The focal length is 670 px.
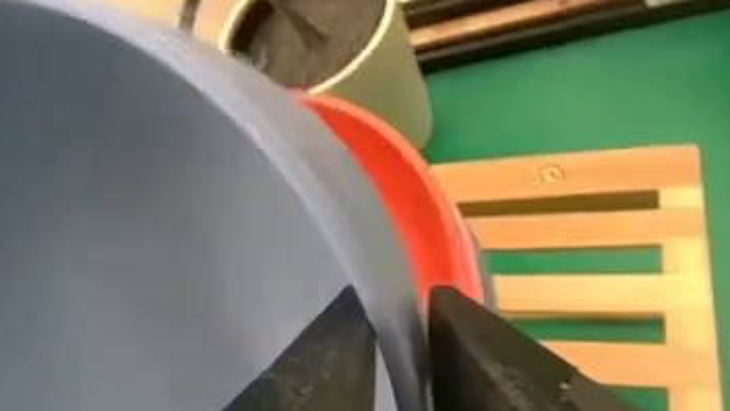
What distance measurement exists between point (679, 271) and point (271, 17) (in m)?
0.341

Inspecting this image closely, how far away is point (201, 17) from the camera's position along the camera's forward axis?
7.089 feet

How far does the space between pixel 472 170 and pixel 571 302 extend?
77 mm

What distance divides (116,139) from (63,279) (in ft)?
0.145

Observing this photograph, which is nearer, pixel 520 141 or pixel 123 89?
pixel 123 89

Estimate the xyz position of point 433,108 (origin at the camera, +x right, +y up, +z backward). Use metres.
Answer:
(0.055, 0.079, -0.544)

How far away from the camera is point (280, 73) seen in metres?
0.460

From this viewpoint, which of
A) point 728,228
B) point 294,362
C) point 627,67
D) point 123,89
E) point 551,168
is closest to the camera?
point 294,362

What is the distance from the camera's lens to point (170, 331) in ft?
0.547

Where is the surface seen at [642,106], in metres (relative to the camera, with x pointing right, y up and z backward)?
(0.192, 0.069, -0.470)

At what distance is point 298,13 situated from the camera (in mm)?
454

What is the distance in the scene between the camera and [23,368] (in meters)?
0.162

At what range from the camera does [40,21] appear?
0.116 m

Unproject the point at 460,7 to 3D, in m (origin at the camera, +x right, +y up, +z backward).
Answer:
(0.080, 0.168, -0.567)

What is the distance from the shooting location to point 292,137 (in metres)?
0.096

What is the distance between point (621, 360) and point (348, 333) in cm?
18.8

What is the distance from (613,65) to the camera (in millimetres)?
495

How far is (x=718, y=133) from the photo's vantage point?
1.443 ft

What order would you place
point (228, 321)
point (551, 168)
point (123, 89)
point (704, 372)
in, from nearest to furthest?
point (123, 89), point (228, 321), point (704, 372), point (551, 168)

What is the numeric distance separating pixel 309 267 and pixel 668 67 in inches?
16.55

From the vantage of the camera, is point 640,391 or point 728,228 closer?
point 640,391

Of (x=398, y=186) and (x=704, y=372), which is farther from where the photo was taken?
(x=704, y=372)

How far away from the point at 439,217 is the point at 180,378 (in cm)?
8.1
